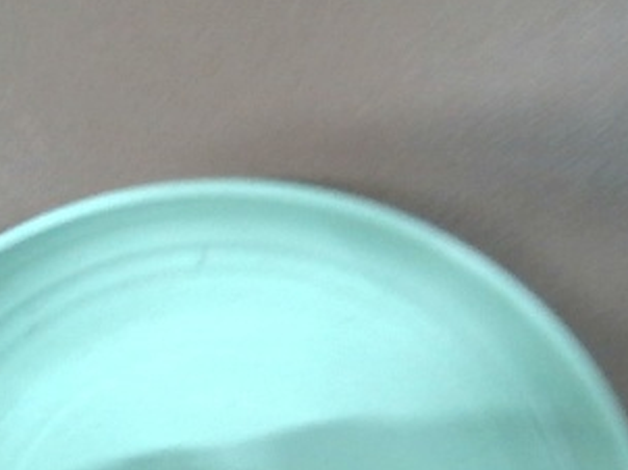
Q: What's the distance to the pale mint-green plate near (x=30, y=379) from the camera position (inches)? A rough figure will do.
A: 7 inches
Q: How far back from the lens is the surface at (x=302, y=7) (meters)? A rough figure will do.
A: 0.19 meters
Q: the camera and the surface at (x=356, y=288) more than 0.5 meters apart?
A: no
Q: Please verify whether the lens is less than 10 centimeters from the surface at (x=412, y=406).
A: no
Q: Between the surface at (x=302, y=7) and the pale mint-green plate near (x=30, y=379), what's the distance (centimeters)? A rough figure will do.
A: 11 centimeters
